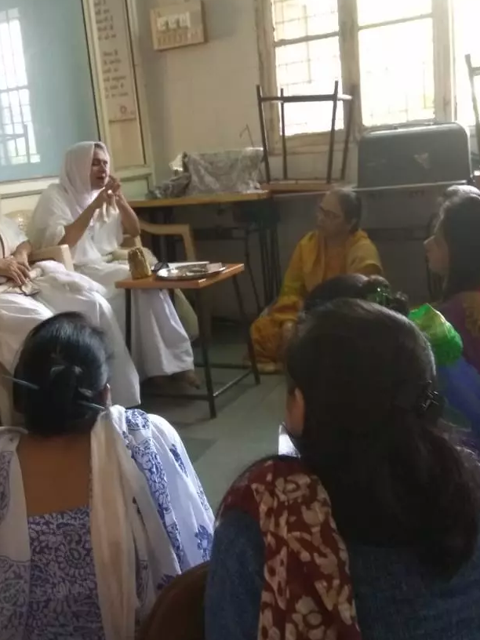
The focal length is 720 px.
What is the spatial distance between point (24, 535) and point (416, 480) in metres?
0.67

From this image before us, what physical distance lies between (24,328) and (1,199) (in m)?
1.10

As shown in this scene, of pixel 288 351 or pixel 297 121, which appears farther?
pixel 297 121

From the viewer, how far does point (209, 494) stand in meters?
2.33

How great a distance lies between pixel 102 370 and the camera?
126 centimetres

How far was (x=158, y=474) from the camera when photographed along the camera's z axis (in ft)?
3.98

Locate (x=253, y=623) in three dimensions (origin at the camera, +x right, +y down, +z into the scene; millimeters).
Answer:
(14, 331, 812)

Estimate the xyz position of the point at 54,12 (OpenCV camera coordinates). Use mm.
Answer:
(-1063, -1766, 4000)

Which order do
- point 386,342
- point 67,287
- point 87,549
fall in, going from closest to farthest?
1. point 386,342
2. point 87,549
3. point 67,287

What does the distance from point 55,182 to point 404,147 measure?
1878 millimetres

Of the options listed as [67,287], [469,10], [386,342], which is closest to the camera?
[386,342]

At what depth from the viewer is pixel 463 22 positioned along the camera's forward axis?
13.1 feet

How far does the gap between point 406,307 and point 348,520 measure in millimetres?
1002

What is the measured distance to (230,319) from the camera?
469 cm

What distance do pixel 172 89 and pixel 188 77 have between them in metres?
0.14

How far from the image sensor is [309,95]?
419 cm

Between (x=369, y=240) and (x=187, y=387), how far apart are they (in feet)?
3.75

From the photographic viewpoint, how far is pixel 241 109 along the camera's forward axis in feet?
14.7

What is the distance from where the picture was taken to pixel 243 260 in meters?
4.70

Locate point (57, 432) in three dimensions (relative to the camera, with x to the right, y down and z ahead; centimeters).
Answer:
(-30, 19, 120)

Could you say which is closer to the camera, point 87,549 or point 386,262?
point 87,549

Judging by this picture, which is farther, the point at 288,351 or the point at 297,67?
the point at 297,67

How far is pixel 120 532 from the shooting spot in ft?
3.82
